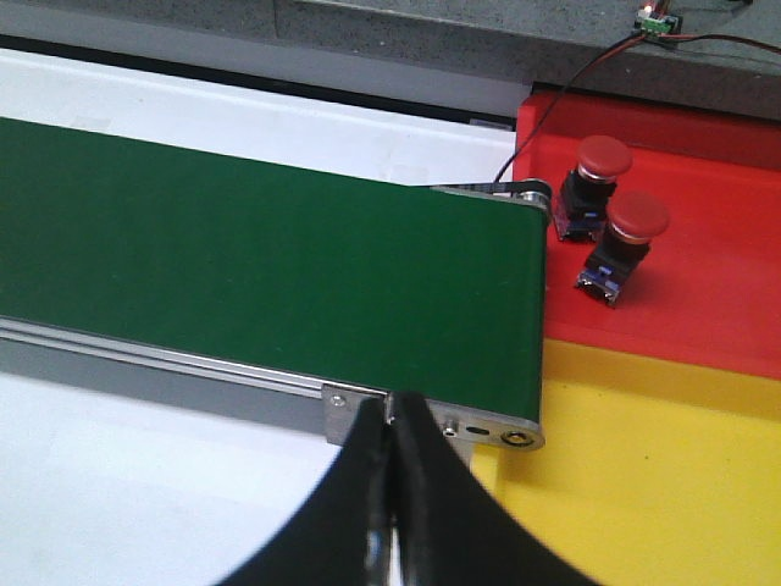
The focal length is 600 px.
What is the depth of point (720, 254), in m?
0.459
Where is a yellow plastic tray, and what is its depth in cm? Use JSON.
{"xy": [652, 487], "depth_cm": 34.7}
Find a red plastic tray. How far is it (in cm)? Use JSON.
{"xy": [701, 302], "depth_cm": 43.0}
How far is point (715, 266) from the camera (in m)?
0.451
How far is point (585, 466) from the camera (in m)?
0.353
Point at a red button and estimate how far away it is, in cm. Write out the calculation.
Pixel: (603, 155)
Opposite edges: (577, 156), (631, 156)
Size in the image = 631 - 577 = 54 px
Real size ~ 3.5 cm
Distance = focal length * real size / size in the image = 600 * 3.5 / 54 = 38.9 cm
